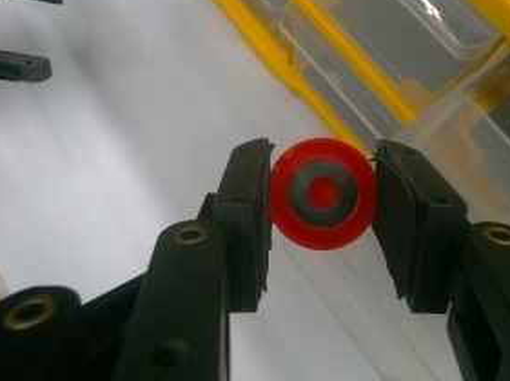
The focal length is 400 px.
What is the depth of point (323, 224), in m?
0.09
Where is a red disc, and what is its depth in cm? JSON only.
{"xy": [313, 236], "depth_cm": 8.7}
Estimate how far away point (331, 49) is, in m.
0.24
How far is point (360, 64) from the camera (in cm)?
22.6
